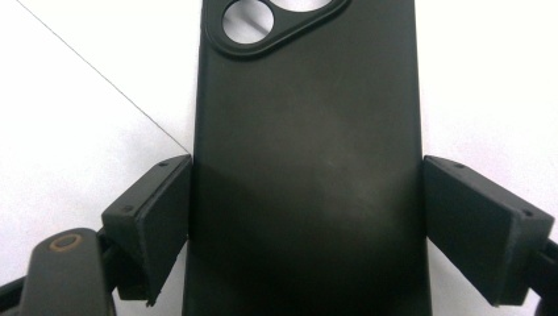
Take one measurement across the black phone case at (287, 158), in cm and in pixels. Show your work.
True span ≈ 6.6 cm
Opposite edges: (194, 158), (420, 158)
Apparent span = 420 - 194 = 226 px
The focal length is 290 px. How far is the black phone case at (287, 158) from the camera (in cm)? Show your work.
Distance = focal length · true span / apparent span = 290 · 6.6 / 226 = 8.5 cm
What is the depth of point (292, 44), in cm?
8.6
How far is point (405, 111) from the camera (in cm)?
8.4
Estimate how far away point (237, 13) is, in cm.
11.1
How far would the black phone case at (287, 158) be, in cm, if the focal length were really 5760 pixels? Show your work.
Distance = focal length · true span / apparent span = 5760 · 6.6 / 226 = 168.2 cm
